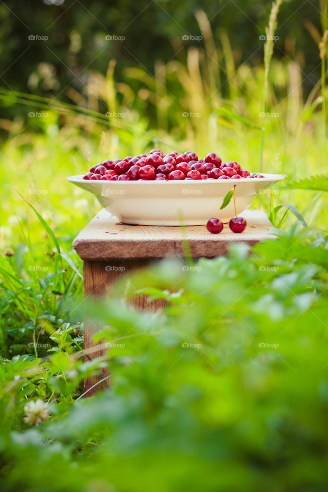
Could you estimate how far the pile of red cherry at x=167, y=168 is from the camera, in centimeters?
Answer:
76.1 cm.
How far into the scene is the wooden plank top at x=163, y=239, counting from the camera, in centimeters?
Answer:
It's roughly 67.7 cm from the lens.
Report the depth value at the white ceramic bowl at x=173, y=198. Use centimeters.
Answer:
Close to 72.8 cm.
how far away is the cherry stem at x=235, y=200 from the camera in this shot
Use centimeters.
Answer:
The camera is 75.0 cm from the cherry stem at x=235, y=200.
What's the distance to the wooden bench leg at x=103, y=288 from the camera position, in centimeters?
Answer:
70.5 cm from the camera.
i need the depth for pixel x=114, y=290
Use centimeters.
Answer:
Looks like 70.5 cm.
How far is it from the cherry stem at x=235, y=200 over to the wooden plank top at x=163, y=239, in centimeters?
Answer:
They're about 11.7 cm apart.
